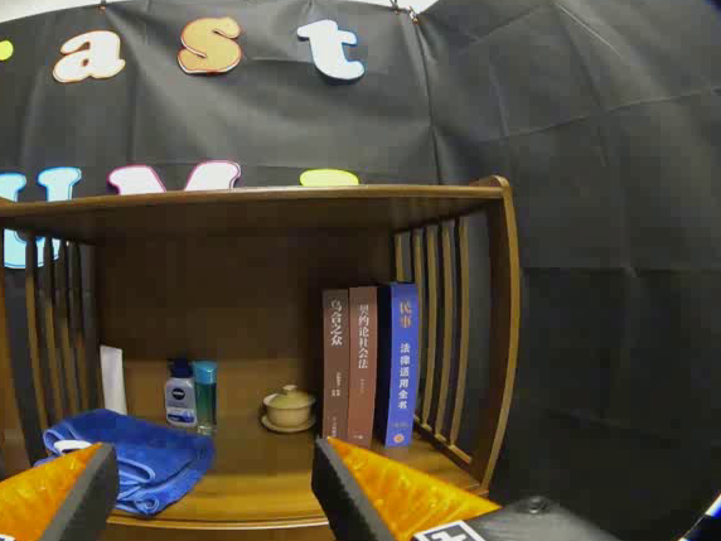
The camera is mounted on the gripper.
Q: From where the camera is, is pixel 32,527 the more distant one compared to pixel 78,500?
A: Nope
Q: Of pixel 337,107 and pixel 383,291, which is a longer way from the camera?
A: Of pixel 337,107 and pixel 383,291, the one with the larger depth is pixel 337,107.
Q: Depth of pixel 497,78 from the viewer (metres)?
A: From the lens, pixel 497,78 is about 1.053 m away.
